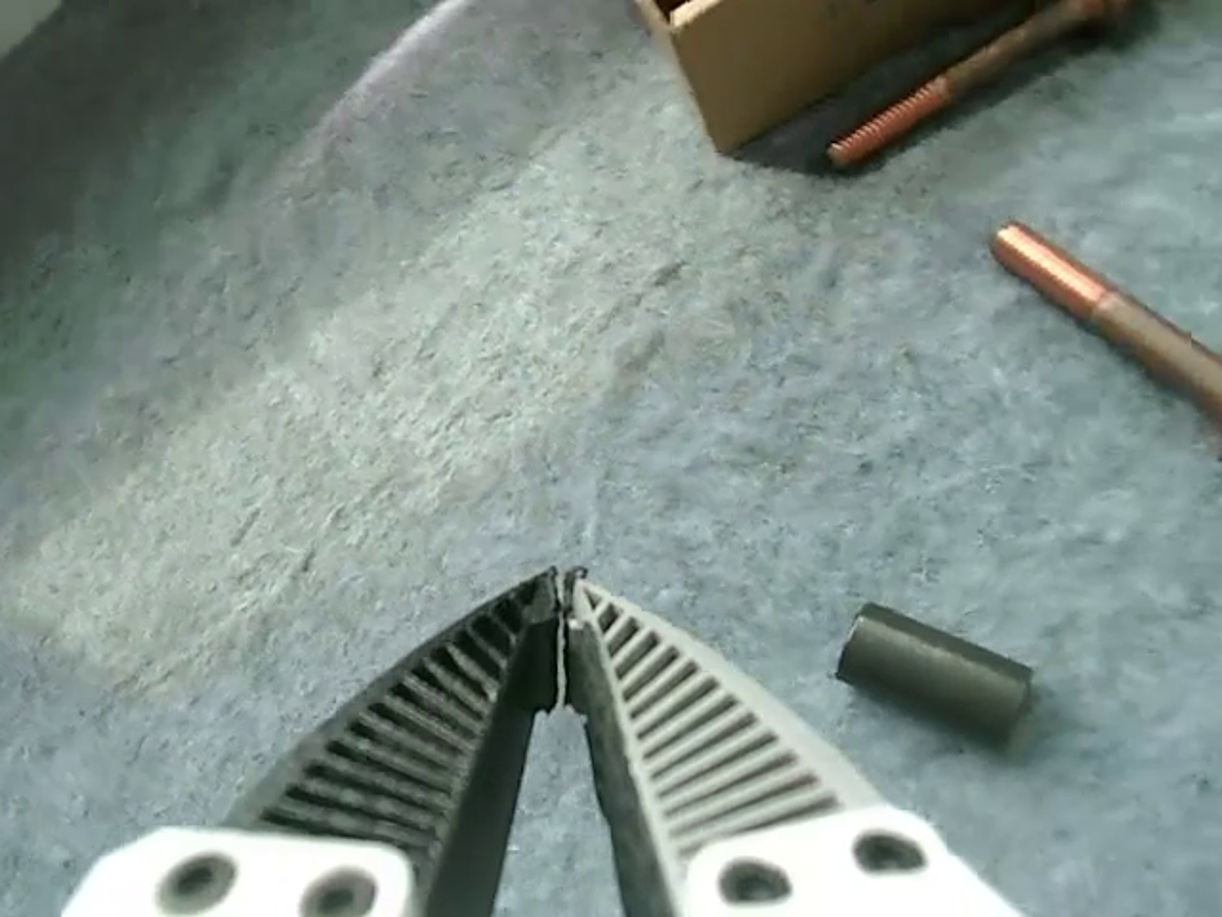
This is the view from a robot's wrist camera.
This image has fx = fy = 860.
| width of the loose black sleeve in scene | 16 millimeters |
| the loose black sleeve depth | 170 millimeters |
